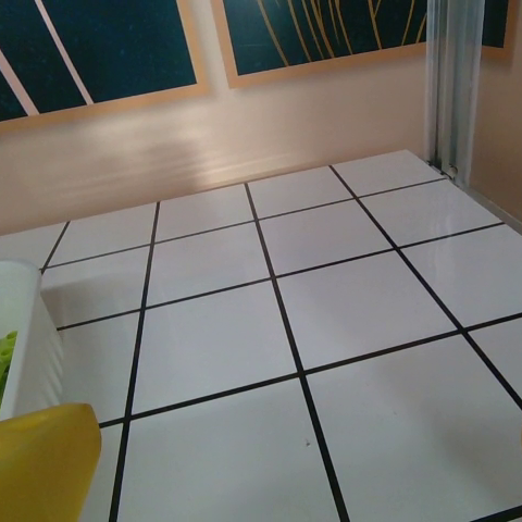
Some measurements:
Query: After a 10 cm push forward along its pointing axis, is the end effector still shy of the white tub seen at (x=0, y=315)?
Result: Yes
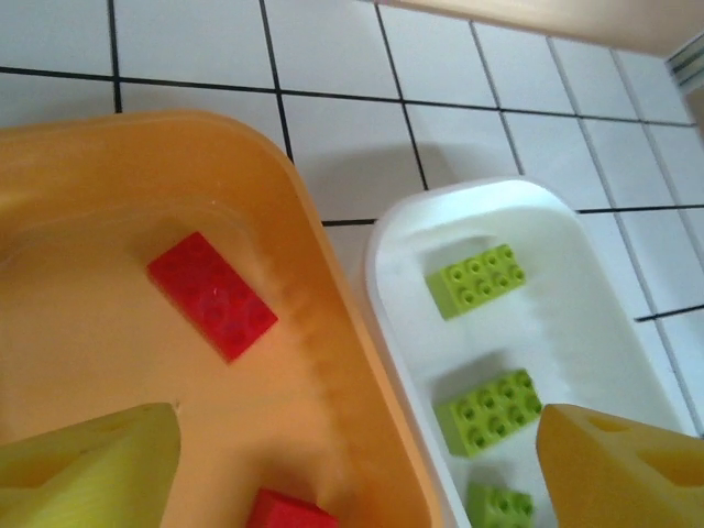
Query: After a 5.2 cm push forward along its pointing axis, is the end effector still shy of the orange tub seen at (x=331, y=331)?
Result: Yes
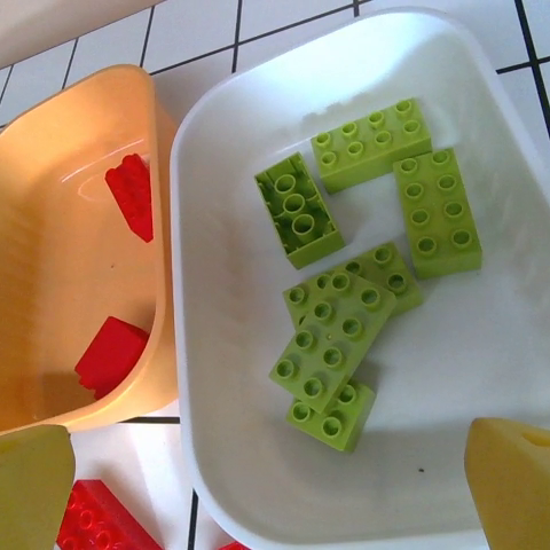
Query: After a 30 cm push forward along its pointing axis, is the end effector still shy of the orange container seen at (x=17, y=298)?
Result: No
